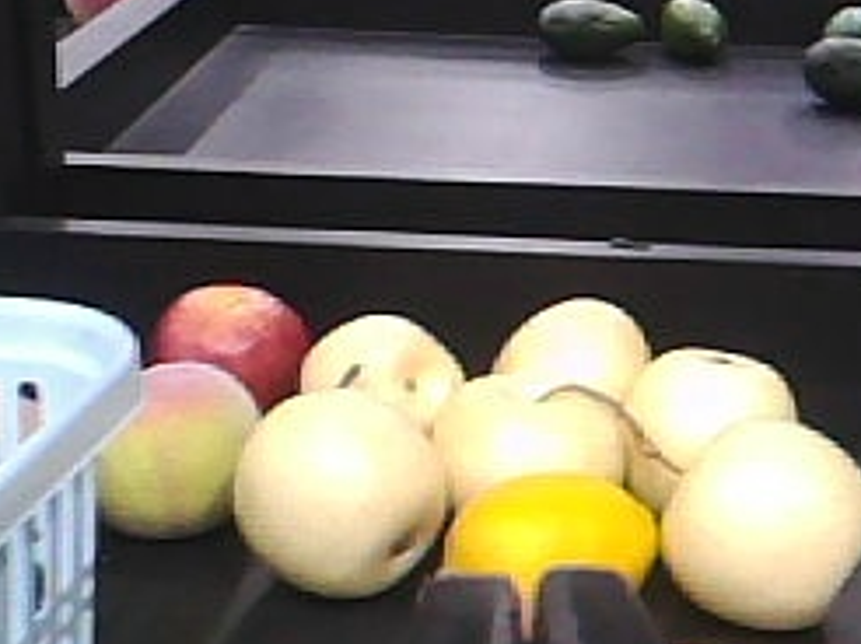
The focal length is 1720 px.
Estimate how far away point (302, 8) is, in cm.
168.7
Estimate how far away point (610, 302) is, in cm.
90.7
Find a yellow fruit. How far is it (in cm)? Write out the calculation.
Position in the image: (540, 523)
Edges: (444, 561), (653, 515)
Span in pixels = sqrt((653 - 444)^2 + (561 - 515)^2) = 214 px
Physical span ≈ 8.4 cm
Distance from the camera = focal length * physical span / span in pixels = 1720 * 8.4 / 214 = 67.5 cm
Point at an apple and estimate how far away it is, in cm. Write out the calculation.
Position in the image: (337, 481)
Edges: (265, 417), (413, 565)
Span in pixels = sqrt((413 - 265)^2 + (565 - 417)^2) = 209 px
Physical span ≈ 8.4 cm
Distance from the camera = focal length * physical span / span in pixels = 1720 * 8.4 / 209 = 69.1 cm
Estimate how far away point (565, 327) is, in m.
0.80
